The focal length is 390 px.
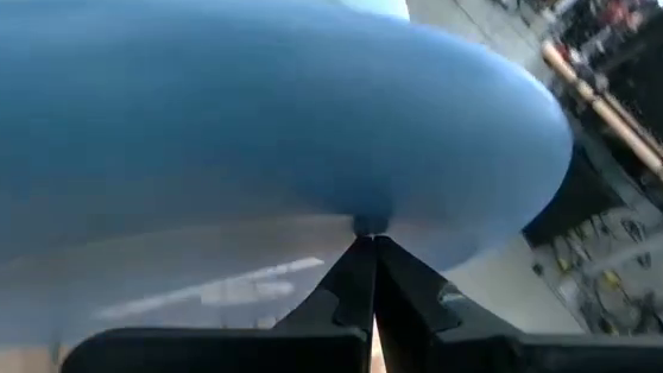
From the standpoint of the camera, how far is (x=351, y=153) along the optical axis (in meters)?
0.083

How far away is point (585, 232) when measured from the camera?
7.536ft

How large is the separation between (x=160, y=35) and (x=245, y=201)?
0.036 m

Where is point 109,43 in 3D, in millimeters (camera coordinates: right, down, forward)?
(-37, -24, 63)

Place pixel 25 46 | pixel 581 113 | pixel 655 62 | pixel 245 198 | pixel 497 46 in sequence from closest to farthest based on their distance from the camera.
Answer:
pixel 25 46 → pixel 245 198 → pixel 655 62 → pixel 581 113 → pixel 497 46

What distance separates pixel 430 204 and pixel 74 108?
81 millimetres

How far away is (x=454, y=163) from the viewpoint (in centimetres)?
9.3

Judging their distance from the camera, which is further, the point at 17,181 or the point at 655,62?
the point at 655,62

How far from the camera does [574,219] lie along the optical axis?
6.924ft

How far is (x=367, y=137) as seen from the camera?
82 mm

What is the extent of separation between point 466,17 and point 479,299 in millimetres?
3361

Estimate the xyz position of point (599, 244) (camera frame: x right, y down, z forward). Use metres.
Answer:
(1.598, 0.344, 2.249)

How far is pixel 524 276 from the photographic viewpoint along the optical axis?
213.5 cm

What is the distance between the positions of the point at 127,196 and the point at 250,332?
0.167 ft

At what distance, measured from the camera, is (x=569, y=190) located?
6.904 ft

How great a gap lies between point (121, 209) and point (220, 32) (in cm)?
3.9

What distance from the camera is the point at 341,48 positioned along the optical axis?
0.246ft

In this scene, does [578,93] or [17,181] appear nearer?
[17,181]

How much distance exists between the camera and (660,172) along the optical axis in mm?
1670

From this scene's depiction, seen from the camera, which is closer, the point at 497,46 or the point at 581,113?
the point at 581,113

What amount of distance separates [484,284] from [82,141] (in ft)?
6.860

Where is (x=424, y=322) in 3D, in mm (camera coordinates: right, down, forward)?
(15, 22, 62)

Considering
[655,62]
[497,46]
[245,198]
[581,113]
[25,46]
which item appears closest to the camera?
[25,46]
